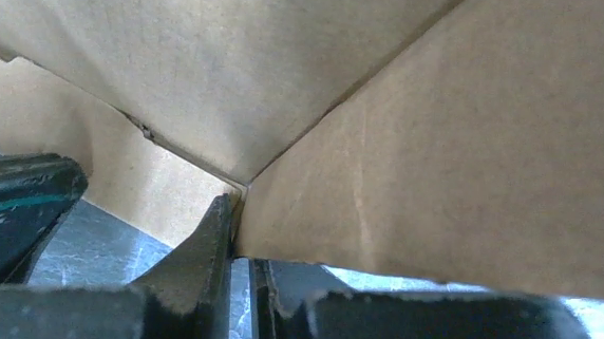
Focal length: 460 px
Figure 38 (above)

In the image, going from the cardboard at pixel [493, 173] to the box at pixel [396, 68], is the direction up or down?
up
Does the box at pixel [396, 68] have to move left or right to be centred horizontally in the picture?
left
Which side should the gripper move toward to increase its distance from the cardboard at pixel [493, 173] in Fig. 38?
left
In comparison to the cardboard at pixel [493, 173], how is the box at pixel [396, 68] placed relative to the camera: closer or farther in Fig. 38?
farther
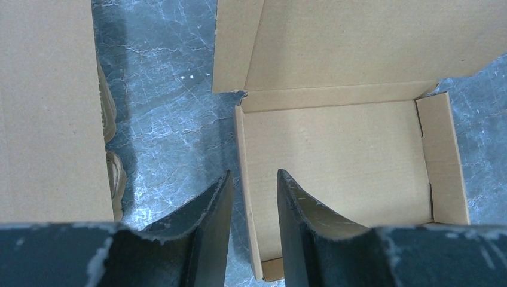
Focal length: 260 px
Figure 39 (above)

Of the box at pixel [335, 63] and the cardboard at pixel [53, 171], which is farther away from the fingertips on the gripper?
cardboard
